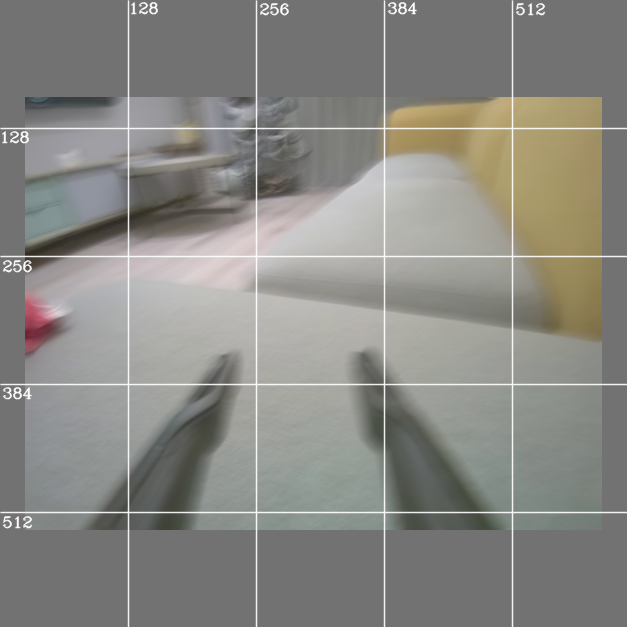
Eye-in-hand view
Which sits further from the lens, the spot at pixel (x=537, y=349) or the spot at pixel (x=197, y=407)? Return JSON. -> {"estimate": "spot at pixel (x=537, y=349)"}
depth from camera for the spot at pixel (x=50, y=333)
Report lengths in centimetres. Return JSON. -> {"estimate_cm": 35.4}
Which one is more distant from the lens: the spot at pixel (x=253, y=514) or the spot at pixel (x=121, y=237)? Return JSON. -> {"estimate": "spot at pixel (x=121, y=237)"}
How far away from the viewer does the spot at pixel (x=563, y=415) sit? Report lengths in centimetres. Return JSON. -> {"estimate_cm": 21.7}
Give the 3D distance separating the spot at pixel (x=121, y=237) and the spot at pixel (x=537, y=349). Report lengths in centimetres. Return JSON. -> {"estimate_cm": 258.9}
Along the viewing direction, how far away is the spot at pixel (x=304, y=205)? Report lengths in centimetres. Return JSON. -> {"estimate_cm": 275.2}
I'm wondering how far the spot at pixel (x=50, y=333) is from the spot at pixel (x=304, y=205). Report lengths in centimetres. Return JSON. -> {"estimate_cm": 260.8}
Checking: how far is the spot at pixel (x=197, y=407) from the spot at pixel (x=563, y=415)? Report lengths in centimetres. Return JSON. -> {"estimate_cm": 25.9}
